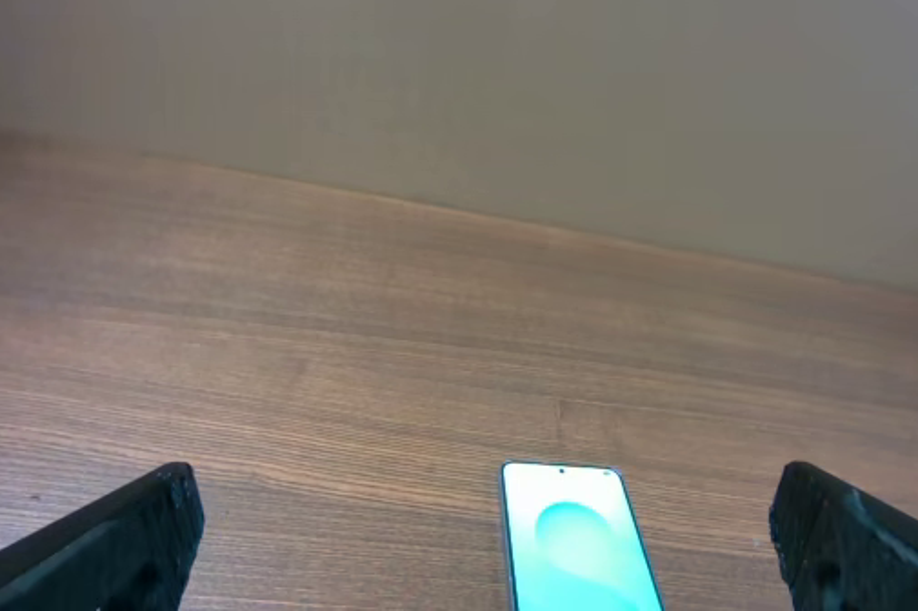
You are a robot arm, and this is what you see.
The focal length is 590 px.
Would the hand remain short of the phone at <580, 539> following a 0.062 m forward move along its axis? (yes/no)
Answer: yes
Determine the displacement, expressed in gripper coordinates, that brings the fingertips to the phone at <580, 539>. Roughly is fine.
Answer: right by 4 cm, then down by 17 cm, then forward by 14 cm
